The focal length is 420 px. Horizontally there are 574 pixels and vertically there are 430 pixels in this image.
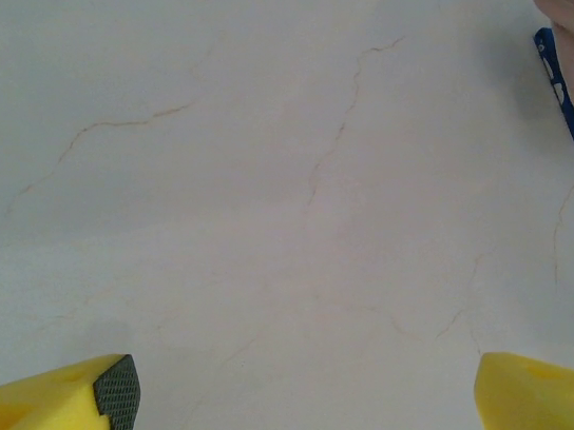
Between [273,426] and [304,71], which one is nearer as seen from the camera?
[273,426]

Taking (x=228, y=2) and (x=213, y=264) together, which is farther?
(x=228, y=2)

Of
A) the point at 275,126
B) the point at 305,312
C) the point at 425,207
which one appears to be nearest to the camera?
the point at 305,312

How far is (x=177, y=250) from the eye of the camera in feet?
0.84

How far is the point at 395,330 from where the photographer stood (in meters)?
0.30

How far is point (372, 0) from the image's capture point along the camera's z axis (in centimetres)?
39.3

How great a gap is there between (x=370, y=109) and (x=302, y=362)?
0.702 ft

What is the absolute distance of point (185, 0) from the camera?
31.0cm

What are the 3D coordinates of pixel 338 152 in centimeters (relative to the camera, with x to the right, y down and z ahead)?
(4.0, -4.9, 32.7)

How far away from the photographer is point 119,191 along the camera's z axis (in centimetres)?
25.4

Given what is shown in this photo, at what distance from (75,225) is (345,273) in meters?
0.18

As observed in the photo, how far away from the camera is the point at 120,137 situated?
0.26 m

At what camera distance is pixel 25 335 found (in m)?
0.21

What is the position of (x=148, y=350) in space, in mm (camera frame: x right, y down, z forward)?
(-78, 77, 235)

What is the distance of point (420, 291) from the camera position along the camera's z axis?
1.052 ft

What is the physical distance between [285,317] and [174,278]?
0.08 metres

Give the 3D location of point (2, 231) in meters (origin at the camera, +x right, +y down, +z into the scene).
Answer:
(-0.152, 0.009, 0.224)

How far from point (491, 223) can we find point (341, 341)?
19.3cm

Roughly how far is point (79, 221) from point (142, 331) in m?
0.07

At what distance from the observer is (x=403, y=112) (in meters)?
0.37

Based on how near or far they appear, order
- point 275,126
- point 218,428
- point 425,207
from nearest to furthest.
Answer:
1. point 218,428
2. point 275,126
3. point 425,207

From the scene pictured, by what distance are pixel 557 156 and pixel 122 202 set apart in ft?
1.46

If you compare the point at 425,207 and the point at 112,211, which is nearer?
the point at 112,211
